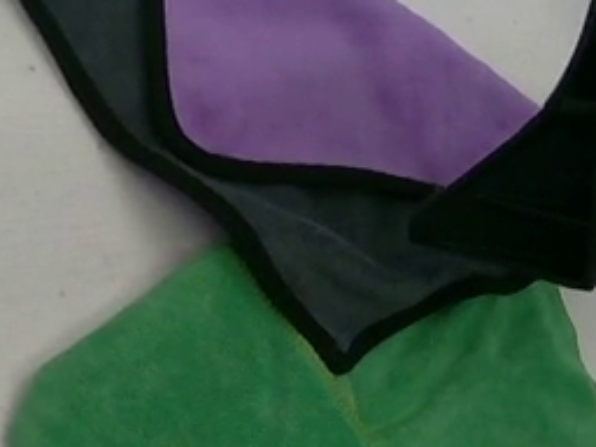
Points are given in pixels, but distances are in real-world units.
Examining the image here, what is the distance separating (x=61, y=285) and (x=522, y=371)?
0.229 m

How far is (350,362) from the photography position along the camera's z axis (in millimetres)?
397

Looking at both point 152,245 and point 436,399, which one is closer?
point 152,245

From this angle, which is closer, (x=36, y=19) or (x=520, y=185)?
(x=520, y=185)

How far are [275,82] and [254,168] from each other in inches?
1.97

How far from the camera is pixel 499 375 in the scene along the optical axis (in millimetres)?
449

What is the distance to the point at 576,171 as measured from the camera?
1.101 feet

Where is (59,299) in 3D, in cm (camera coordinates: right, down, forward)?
(-9.8, 3.1, 36.2)

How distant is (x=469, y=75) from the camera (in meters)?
0.484

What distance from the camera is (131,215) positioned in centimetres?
39.1

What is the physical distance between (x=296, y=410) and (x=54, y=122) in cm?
16.2

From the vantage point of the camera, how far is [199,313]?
1.230ft

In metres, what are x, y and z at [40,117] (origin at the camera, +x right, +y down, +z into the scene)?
(-0.111, -0.046, 0.388)

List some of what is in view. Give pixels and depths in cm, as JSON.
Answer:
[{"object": "purple towel", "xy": [308, 61], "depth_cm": 44.7}]

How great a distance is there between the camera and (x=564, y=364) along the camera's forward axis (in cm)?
46.9

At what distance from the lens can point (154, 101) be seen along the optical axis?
0.406 metres

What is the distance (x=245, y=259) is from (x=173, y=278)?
0.034 meters

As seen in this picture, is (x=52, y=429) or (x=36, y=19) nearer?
(x=52, y=429)
